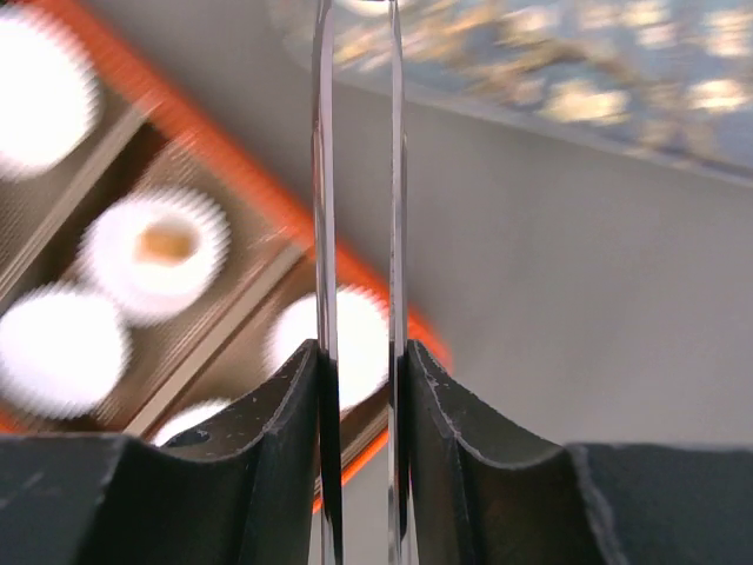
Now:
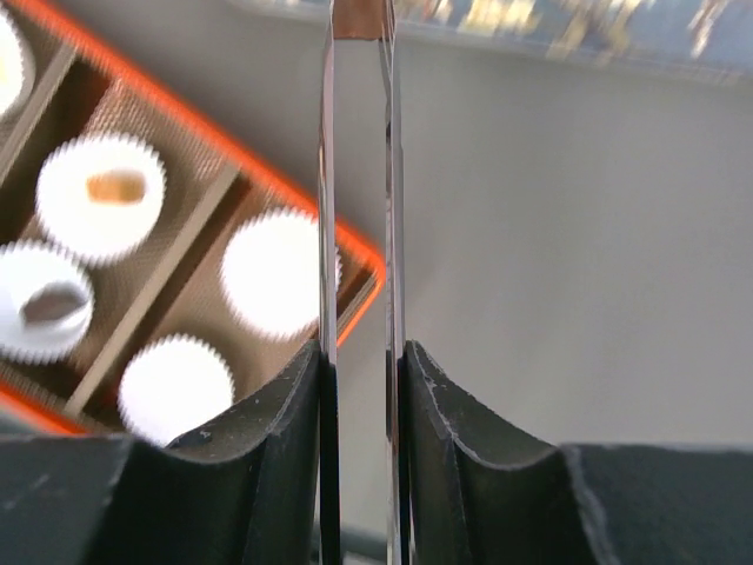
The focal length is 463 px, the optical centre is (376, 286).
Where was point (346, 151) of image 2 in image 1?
[412, 226]
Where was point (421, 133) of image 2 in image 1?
[491, 216]
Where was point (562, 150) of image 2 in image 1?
[631, 247]
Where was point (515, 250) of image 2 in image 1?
[571, 341]
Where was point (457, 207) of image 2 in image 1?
[517, 294]
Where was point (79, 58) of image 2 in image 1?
[155, 113]
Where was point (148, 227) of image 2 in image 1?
[199, 287]
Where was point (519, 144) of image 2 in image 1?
[588, 237]
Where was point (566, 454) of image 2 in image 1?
on the gripper
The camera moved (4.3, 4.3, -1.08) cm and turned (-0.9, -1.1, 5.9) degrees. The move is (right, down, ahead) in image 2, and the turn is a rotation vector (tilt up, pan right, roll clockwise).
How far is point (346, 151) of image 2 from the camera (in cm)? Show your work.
Match in image 1: (412, 226)
Lens distortion: small
Corrected for the turn = (412, 226) rotated by (0.9, 1.1, -5.9) degrees = (414, 215)
Parallax in x = 414 − 346 = 68 px
Pixels from centre = 414 − 376 = 38 px
Depth = (focal length × move right − pixels from centre × move ahead) ÷ parallax = (463 × 4.3 − 38 × (-1.08)) ÷ 68 = (1990.9 − (-41.04)) ÷ 68 = 2031.94 ÷ 68 = 29.9 cm
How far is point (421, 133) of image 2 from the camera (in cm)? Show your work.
Match in image 1: (491, 216)
Lens distortion: small
Corrected for the turn = (491, 216) rotated by (0.9, 1.1, -5.9) degrees = (493, 196)
Parallax in x = 493 − 421 = 72 px
Pixels from centre = 493 − 376 = 117 px
Depth = (focal length × move right − pixels from centre × move ahead) ÷ parallax = (463 × 4.3 − 117 × (-1.08)) ÷ 72 = (1990.9 − (-126.36)) ÷ 72 = 2117.26 ÷ 72 = 29.4 cm
